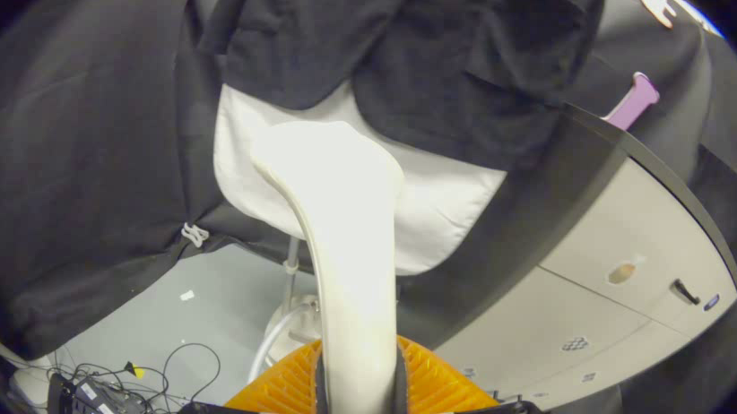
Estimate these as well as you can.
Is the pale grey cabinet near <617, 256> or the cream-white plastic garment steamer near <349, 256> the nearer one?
The cream-white plastic garment steamer, I think.
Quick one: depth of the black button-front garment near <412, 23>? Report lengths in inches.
Somewhere near 7.2 in.
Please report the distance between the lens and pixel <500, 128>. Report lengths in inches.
8.3 in.
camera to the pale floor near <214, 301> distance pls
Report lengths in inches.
41.6 in.
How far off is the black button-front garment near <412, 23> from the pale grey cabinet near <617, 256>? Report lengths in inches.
Somewhere around 10.9 in.
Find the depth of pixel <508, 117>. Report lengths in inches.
It's about 8.0 in away.
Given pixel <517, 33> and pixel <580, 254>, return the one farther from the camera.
Pixel <580, 254>.
